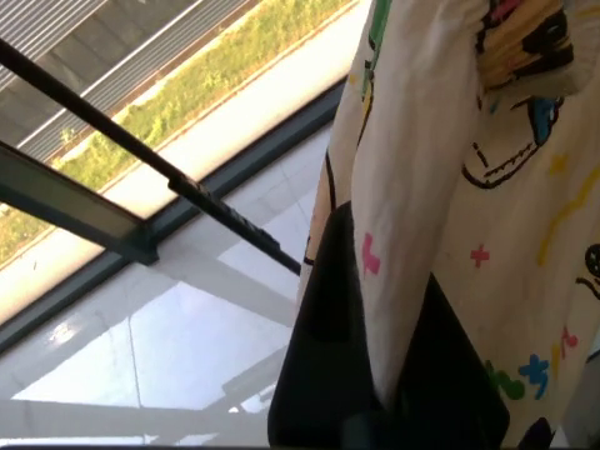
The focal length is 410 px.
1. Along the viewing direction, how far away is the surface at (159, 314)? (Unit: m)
1.191 m
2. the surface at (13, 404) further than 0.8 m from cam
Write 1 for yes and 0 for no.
1
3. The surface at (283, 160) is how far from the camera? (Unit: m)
1.218 m
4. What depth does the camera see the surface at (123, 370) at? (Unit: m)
1.167 m
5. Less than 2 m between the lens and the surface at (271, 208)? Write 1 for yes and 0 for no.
1
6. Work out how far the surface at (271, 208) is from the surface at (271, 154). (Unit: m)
0.163 m
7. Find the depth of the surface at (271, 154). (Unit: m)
1.214 m
